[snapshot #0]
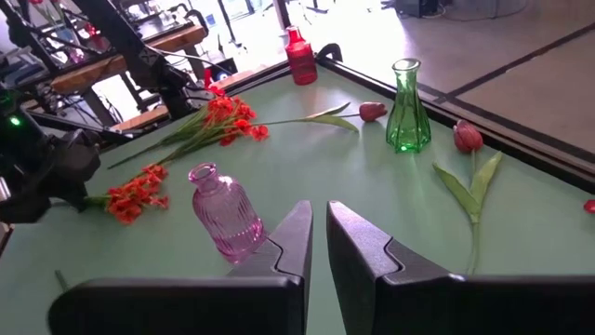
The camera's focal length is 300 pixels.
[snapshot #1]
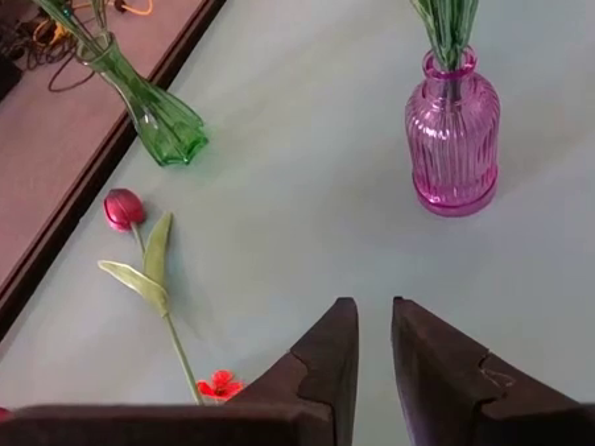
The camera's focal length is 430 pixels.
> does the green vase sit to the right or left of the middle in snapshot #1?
left
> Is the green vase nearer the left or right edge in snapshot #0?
right
